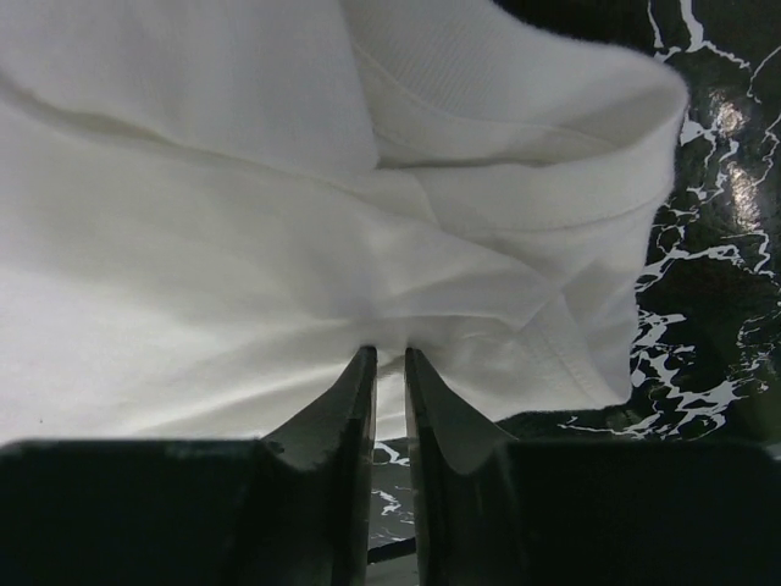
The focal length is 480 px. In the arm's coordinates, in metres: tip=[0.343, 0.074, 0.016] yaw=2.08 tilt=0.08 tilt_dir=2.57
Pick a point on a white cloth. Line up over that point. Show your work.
White cloth: at (253, 189)
Where the gripper would land: (388, 351)
Error right in the picture ≈ -0.029 m
Error up in the picture ≈ 0.062 m
Picture right, in the arm's axes = (cos(yaw), sin(yaw)) = (cos(2.08), sin(2.08)) = (-0.487, 0.873)
Picture up, in the arm's axes = (-sin(yaw), cos(yaw)) = (-0.873, -0.487)
Move = error right · picture right + error up · picture up = -0.029 · (-0.487, 0.873) + 0.062 · (-0.873, -0.487) = (-0.040, -0.056) m
Goal = tip + move = (0.343, 0.074) + (-0.040, -0.056) = (0.303, 0.018) m
Distance to move = √((-0.040)² + (-0.056)²) = 0.069 m
Lined up before the move (within 0.02 m)? 0.069 ≥ 0.02, so no
